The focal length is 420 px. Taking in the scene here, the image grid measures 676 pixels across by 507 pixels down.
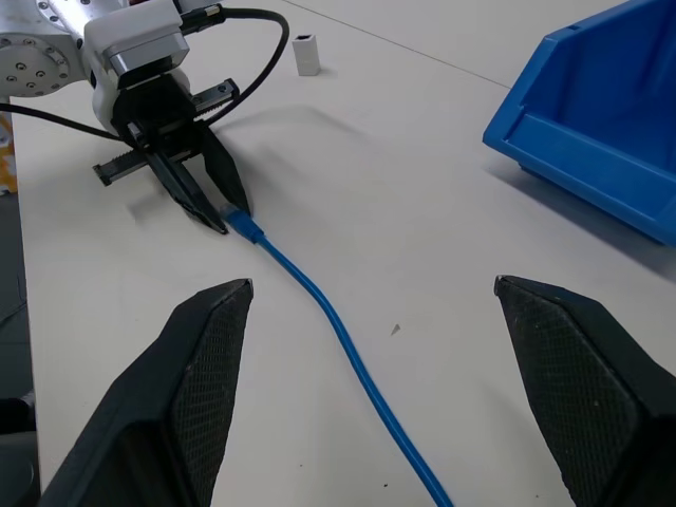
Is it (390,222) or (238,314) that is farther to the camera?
(390,222)

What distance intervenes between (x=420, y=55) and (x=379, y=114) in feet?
0.36

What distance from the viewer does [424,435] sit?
16.4 centimetres

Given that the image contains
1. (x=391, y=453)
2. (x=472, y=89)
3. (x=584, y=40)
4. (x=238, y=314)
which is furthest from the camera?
(x=472, y=89)

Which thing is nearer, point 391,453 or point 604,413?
point 604,413

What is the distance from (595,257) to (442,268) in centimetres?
8.2

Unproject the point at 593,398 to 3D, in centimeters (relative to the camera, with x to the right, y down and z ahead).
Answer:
(4.1, 2.3, 6.5)

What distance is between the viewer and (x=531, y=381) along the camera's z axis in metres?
0.09

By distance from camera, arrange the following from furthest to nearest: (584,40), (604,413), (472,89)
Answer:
(472,89), (584,40), (604,413)

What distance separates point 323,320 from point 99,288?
144mm

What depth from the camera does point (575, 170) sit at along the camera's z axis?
0.21 meters

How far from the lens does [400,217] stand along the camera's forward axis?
256 mm

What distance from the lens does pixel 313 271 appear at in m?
0.23

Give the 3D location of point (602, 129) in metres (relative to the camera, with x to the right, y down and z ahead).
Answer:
(0.173, -0.080, 0.265)

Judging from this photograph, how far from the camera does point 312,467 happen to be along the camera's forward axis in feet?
0.53

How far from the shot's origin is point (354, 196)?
275 mm

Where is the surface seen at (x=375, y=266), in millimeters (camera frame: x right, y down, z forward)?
(23, 7, 231)

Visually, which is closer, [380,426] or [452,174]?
[380,426]

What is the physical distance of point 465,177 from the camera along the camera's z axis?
0.27 meters

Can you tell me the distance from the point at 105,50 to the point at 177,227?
111 mm

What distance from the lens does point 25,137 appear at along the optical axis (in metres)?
0.38

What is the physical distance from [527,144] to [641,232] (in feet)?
0.26

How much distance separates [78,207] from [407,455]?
0.28 m
